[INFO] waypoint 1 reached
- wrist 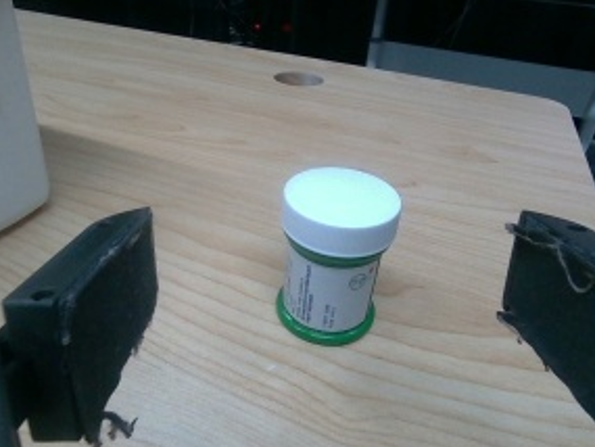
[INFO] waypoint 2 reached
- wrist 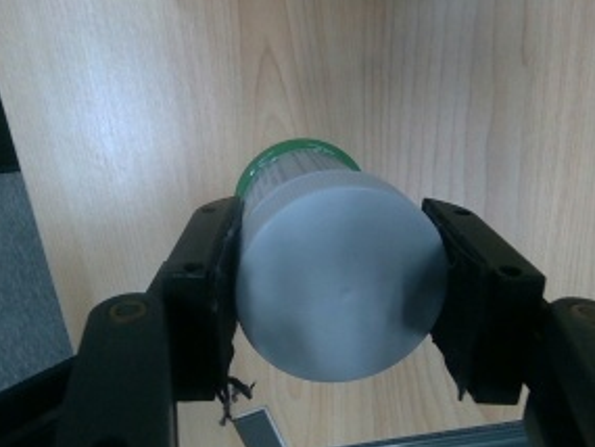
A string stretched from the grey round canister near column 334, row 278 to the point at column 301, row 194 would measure 1.6 centimetres.
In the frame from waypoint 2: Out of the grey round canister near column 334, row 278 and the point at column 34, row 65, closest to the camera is the grey round canister near column 334, row 278.
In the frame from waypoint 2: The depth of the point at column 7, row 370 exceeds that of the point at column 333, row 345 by 85.7 centimetres.
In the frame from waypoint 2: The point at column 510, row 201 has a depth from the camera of 25.4 centimetres.
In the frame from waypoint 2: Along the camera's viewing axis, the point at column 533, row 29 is 22.4 centimetres out.
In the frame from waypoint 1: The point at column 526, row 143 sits 35.7 centimetres from the camera.
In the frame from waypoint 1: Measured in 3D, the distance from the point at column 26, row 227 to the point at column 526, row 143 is 34.8 centimetres.
